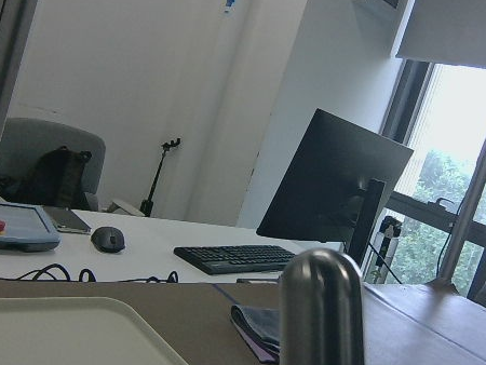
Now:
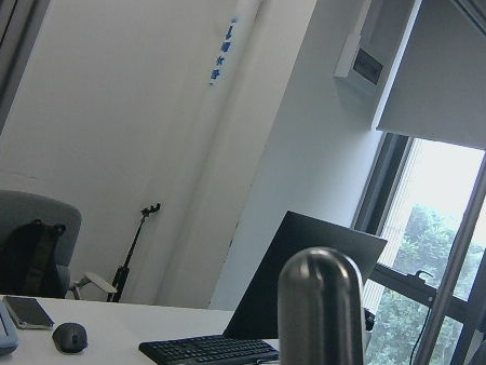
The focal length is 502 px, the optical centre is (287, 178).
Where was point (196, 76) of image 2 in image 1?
[210, 4]
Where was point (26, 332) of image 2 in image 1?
[65, 234]
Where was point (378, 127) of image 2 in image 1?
[398, 55]
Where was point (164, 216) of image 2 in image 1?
[185, 149]
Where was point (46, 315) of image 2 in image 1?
[83, 222]
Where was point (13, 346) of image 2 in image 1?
[56, 241]
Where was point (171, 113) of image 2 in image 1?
[186, 46]
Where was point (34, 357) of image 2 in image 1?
[76, 254]
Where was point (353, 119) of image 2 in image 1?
[372, 46]
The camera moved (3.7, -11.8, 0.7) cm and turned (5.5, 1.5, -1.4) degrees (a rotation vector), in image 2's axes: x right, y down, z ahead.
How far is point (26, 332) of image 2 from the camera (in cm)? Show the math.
In image 1: (65, 234)
Lens distortion: small
Corrected for the turn = (65, 234) rotated by (-5.5, -1.5, 1.4) degrees = (44, 279)
Parallax in y = 279 − 332 = -53 px
Pixels from centre = 279 − 178 = 101 px
Depth = (focal length × move down − pixels from centre × move ahead) ÷ parallax = (502 × (-11.8) − 101 × 0.7) ÷ (-53) = (-5923.6 − 70.7) ÷ (-53) = -5994.3 ÷ (-53) = 113.1 cm
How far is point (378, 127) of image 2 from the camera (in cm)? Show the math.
In image 1: (398, 55)
Lens distortion: small
Corrected for the turn = (398, 55) rotated by (-5.5, -1.5, 1.4) degrees = (385, 108)
Parallax in y = 108 − 127 = -19 px
Pixels from centre = 108 − 178 = -70 px
Depth = (focal length × move down − pixels from centre × move ahead) ÷ parallax = (502 × (-11.8) − (-70) × 0.7) ÷ (-19) = (-5923.6 − (-49)) ÷ (-19) = -5874.6 ÷ (-19) = 309.2 cm
